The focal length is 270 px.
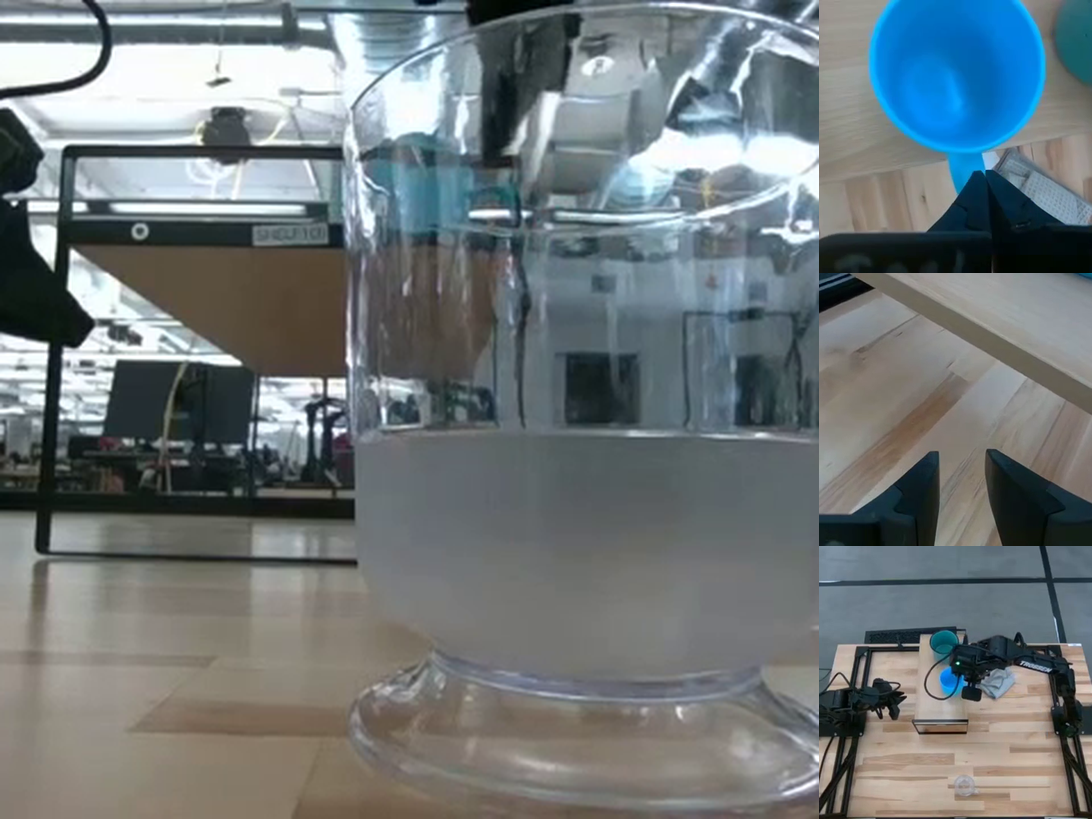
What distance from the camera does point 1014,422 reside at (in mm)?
295

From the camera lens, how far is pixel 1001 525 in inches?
3.46

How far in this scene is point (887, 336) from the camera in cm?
33.5

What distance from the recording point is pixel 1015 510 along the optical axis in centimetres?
7.5

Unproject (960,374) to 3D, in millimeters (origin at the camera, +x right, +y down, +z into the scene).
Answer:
(6, -42, 323)

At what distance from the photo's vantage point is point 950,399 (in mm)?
293

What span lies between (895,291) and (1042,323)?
0.079m

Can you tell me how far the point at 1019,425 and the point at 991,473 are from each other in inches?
8.07

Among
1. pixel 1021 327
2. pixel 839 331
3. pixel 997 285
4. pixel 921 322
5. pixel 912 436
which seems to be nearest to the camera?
pixel 1021 327

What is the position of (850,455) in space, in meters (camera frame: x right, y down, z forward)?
(-0.092, 0.040, 0.225)

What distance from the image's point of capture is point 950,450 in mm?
253

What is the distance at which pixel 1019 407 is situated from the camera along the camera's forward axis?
31.0 cm

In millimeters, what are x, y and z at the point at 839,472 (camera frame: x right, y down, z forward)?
(-96, 52, 213)

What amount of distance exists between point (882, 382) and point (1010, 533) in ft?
0.776

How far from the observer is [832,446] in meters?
0.226

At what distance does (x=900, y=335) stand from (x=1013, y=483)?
0.302 metres

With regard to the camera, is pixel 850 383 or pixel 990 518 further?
pixel 850 383

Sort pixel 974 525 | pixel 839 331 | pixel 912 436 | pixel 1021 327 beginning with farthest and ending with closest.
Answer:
pixel 839 331
pixel 912 436
pixel 974 525
pixel 1021 327

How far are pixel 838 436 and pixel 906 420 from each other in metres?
0.066

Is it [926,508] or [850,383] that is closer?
[926,508]

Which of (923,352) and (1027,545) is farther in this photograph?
(923,352)

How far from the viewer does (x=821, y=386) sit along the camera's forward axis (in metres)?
0.263

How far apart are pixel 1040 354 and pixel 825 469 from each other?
187 mm
